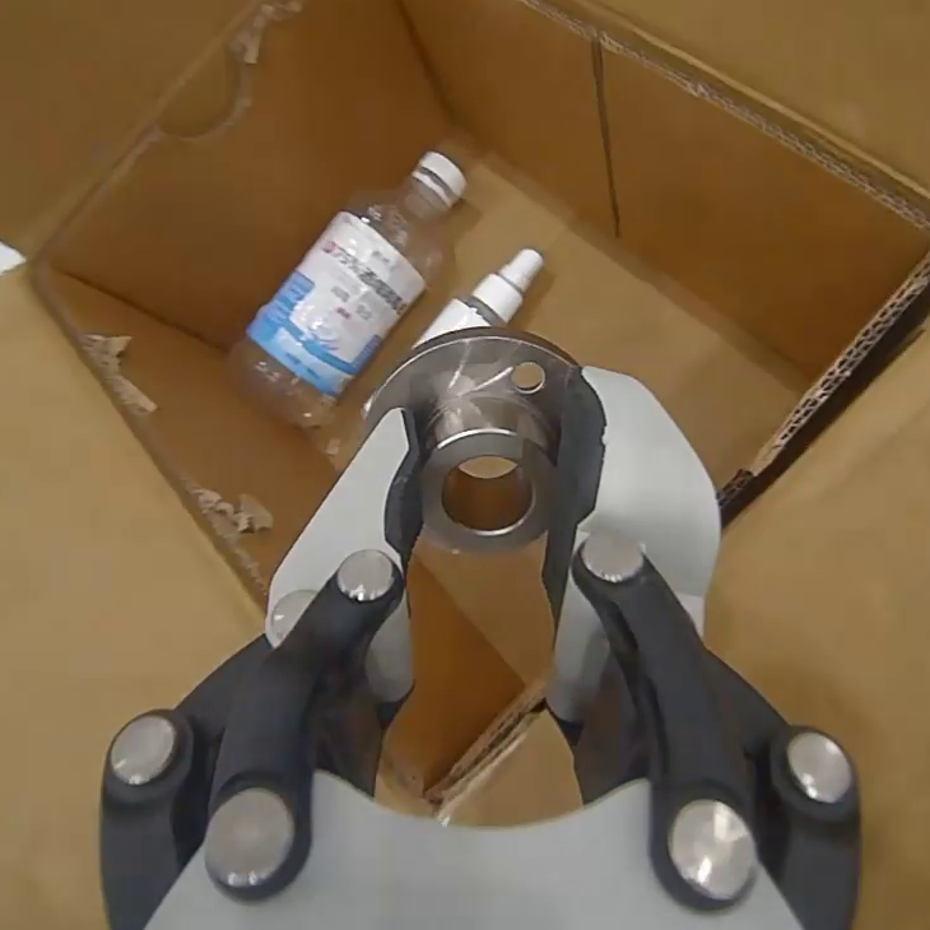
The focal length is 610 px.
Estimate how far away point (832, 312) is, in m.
0.249
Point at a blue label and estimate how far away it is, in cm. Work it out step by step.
Pixel: (352, 289)
Edge pixels: (288, 368), (389, 241)
Apparent span = √((389 - 288)² + (368 - 241)²) = 162 px
Real span ≈ 9.0 cm
Distance = focal length × real span / apparent span = 610 × 9.0 / 162 = 33.9 cm
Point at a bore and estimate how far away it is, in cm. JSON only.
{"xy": [479, 382], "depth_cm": 12.6}
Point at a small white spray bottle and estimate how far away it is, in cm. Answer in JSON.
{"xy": [505, 279], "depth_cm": 35.2}
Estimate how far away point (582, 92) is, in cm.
25.5
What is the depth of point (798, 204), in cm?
20.9
